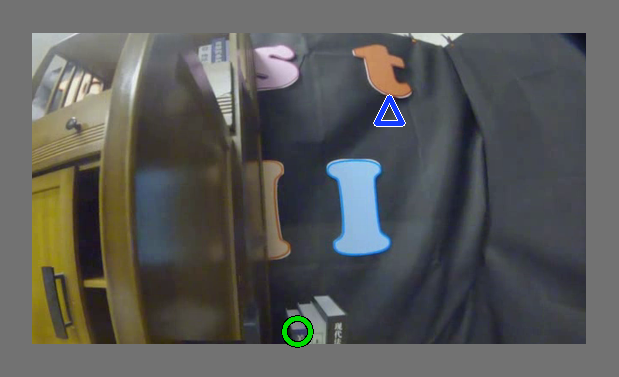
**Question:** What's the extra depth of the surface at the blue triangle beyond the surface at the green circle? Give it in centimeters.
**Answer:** 40.7 cm.

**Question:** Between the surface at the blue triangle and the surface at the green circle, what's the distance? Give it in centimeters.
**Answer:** 78.2 cm.

